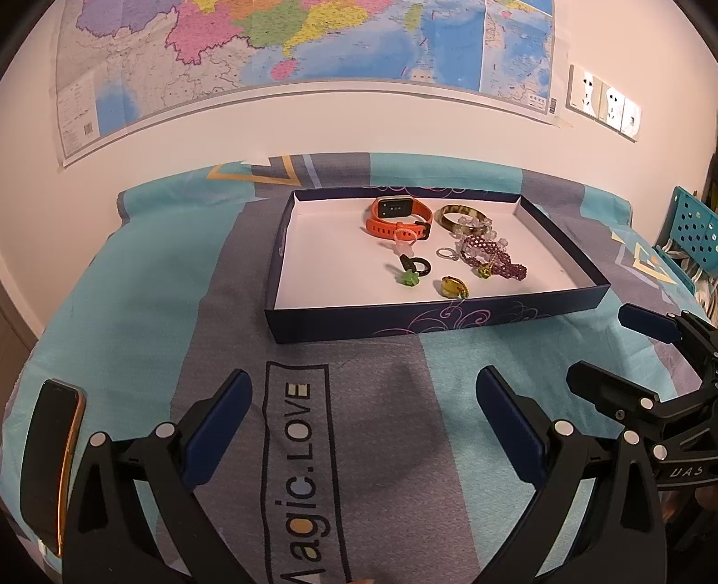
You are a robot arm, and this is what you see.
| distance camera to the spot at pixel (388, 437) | 13.6 cm |
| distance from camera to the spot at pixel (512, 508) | 9.8 cm |
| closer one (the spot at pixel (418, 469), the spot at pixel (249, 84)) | the spot at pixel (418, 469) |
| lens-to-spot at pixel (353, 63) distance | 27.8 cm |
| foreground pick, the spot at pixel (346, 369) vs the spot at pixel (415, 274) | the spot at pixel (346, 369) |
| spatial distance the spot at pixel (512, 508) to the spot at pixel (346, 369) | 13.2 cm |
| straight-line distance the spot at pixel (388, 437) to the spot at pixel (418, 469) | 2.4 cm |
